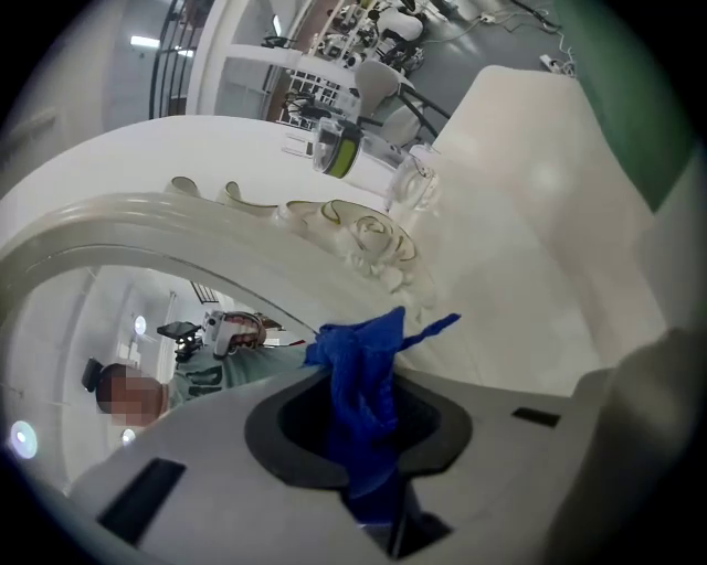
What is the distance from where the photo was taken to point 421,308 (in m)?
0.15

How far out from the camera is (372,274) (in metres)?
0.15

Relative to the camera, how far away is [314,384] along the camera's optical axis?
75 mm

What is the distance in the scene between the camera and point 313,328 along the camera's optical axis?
0.358ft

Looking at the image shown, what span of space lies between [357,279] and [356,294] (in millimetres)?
11

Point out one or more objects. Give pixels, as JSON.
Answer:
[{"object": "cloth", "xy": [358, 386]}]

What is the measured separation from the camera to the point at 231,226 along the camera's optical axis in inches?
4.00

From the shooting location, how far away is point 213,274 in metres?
0.10

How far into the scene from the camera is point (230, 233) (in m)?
0.10

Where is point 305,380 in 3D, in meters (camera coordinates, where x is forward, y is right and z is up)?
(0.078, -0.025, -0.051)

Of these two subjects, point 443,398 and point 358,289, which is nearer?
point 443,398

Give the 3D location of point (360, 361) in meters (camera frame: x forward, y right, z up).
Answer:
(0.085, 0.004, -0.043)

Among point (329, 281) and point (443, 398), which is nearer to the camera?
point (443, 398)

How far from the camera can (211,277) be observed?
10.7 centimetres

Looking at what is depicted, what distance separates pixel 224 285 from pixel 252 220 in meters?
0.05

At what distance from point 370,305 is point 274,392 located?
8.5 cm

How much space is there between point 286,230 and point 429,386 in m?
0.14
